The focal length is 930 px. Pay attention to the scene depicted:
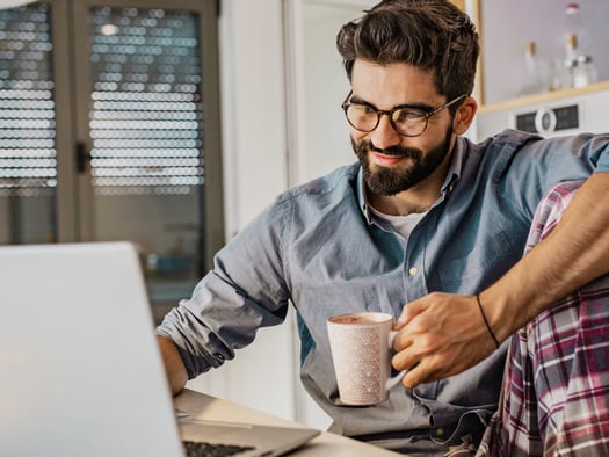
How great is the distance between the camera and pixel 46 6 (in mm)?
3602

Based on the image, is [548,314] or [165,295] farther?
[165,295]

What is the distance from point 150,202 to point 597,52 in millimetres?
2003

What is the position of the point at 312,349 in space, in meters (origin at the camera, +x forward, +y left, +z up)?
(1.52, -0.01, -0.20)

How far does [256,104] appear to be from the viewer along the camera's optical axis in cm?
365

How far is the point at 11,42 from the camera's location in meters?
3.62

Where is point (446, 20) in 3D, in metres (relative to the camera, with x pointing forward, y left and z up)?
(1.53, -0.23, 0.34)

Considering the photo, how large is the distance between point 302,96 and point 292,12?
0.33m

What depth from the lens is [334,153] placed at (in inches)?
150

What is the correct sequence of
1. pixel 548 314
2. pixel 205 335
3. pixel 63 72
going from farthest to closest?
pixel 63 72 > pixel 205 335 > pixel 548 314

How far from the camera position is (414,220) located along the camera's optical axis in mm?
1511

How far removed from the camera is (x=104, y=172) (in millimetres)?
3718

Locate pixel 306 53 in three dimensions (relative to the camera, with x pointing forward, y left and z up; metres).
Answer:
(3.78, -0.01, 0.71)

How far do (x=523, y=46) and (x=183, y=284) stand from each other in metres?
1.81

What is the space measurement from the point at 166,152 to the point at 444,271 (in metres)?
2.54

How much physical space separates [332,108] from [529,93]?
1356mm

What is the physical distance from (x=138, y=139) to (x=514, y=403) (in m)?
2.85

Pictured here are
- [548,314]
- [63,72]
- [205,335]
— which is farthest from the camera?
[63,72]

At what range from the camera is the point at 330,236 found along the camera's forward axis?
152 centimetres

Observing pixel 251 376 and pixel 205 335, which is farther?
pixel 251 376

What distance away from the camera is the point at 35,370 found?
0.85 meters

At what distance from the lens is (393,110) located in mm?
1450
